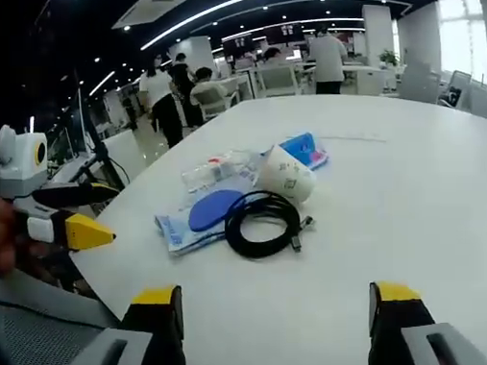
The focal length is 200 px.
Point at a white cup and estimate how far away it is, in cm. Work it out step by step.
Position in the image: (284, 176)
Edge pixels: (263, 164), (312, 188)
Size in the image = sqrt((312 - 263)**2 + (188 - 164)**2) = 55 px
Physical size ~ 8.3 cm
Distance from the camera = focal length * physical size / size in the image = 200 * 8.3 / 55 = 30.2 cm
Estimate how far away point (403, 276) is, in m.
0.195
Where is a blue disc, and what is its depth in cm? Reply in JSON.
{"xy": [207, 211], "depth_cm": 33.5}
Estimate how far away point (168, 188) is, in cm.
45.2
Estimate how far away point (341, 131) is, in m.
0.539
